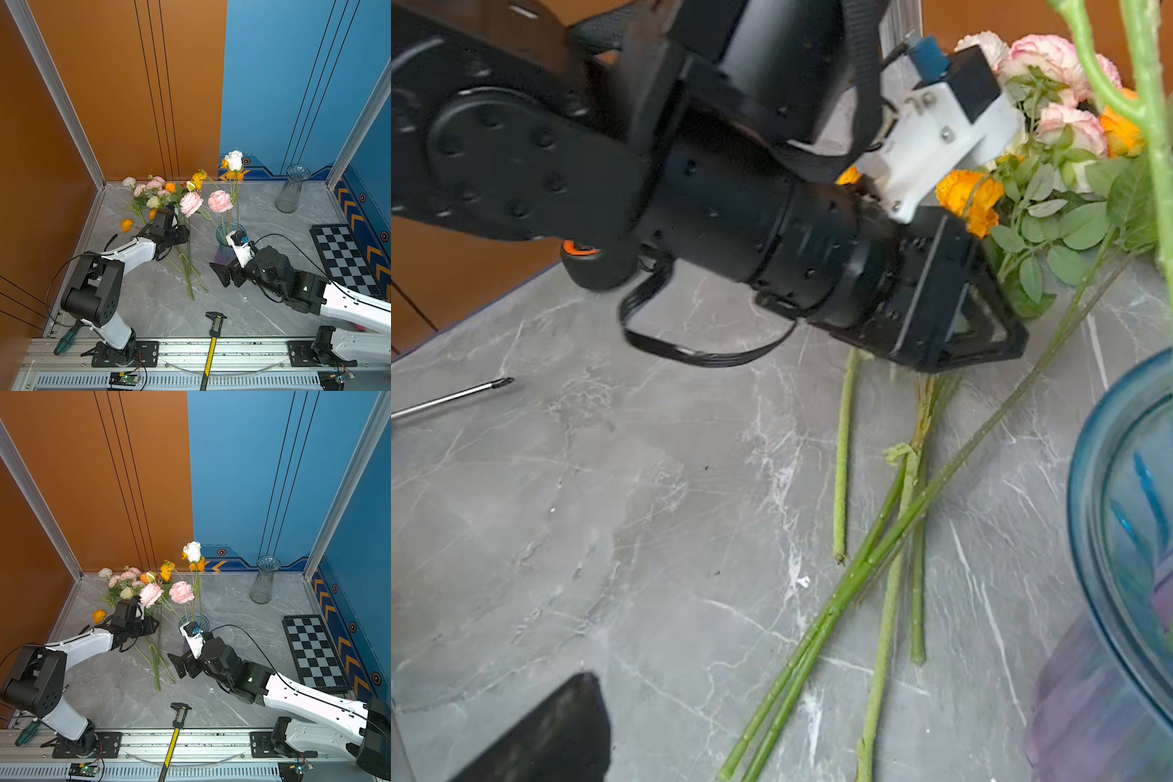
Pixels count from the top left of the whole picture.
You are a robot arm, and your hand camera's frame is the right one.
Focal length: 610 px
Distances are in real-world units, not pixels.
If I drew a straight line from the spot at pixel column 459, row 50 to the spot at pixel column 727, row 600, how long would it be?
28.2 cm

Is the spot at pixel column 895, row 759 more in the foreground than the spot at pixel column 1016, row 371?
yep

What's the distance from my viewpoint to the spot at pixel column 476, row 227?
20.2 cm

